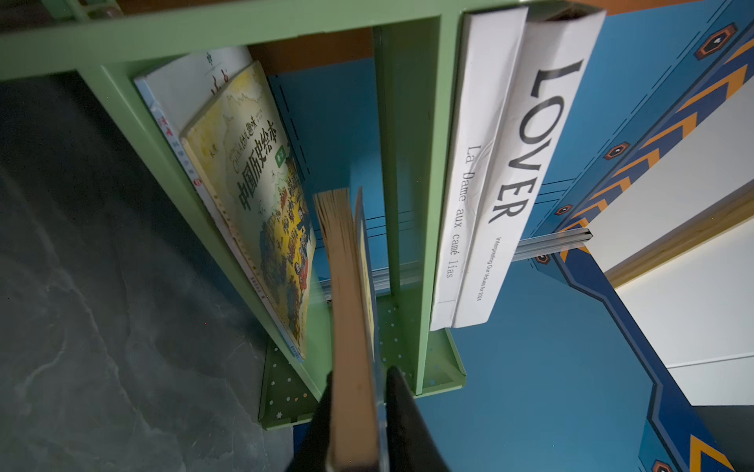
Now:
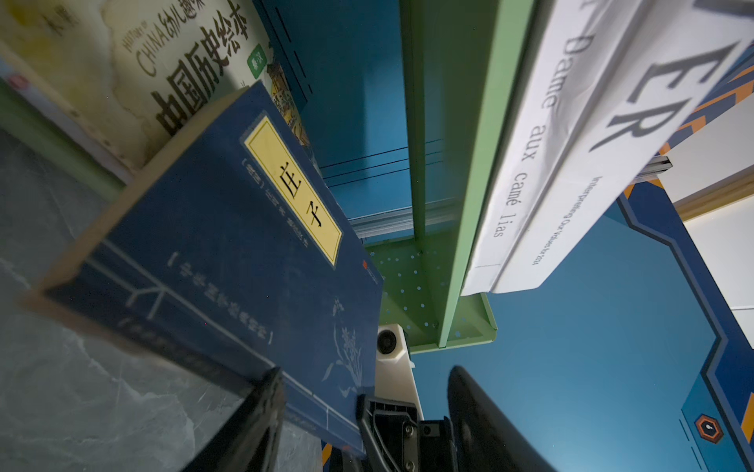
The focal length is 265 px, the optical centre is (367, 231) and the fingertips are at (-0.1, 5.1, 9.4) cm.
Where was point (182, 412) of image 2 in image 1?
[178, 453]
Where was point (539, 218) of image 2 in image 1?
[472, 263]
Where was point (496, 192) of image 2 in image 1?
[443, 246]
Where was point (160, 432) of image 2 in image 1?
[160, 470]
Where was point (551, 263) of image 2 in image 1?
[489, 299]
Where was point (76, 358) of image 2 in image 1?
[112, 384]
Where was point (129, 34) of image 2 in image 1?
[231, 151]
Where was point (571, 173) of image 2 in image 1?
[483, 234]
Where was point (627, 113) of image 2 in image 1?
[500, 204]
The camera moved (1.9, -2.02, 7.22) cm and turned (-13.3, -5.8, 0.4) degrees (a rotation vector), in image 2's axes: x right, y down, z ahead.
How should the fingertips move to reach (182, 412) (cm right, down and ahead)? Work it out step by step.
In image 1: (178, 453)
Lens distortion: small
Without the rotation = (178, 453) rotated by (13.3, 5.8, -0.4) degrees = (239, 356)
Shift in x = 239 - 182 = 57 px
Pixels from centre = 239 - 367 = -128 px
Depth = (focal length * move right - pixels from centre * move ahead) / shift = (265 * 1.9 - (-128) * 7.22) / 57 = (503.5 - (-924.16)) / 57 = 1427.66 / 57 = 25.0 cm
Right of the camera ~ -17.5 cm
Down from the camera ~ 15.9 cm
Offset = (right, down, depth) - fingertips = (-17.5, 15.9, 25.0) - (-0.1, 5.1, 9.4) = (-17.4, 10.8, 15.6) cm
Between the fingers? no
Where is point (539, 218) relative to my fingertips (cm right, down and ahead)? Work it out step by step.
In image 1: (472, 263)
Lens distortion: small
Without the rotation = (472, 263) rotated by (13.3, 5.8, -0.4) degrees = (504, 200)
Shift in x = 504 - 539 = -35 px
Pixels from centre = 504 - 367 = 137 px
Depth = (focal length * move right - pixels from centre * move ahead) / shift = (265 * 1.9 - 137 * 7.22) / (-35) = (503.5 - 989.14) / (-35) = -485.64 / (-35) = 13.9 cm
Right of the camera = (x - centre x) * depth / focal length = (539 - 367) * 13.9 / 265 = 9.0 cm
Down from the camera = (y - centre y) * depth / focal length = (218 - 231) * 13.9 / 265 = -0.7 cm
Offset = (right, down, depth) - fingertips = (9.0, -0.7, 13.9) - (-0.1, 5.1, 9.4) = (9.1, -5.8, 4.5) cm
Between the fingers? no
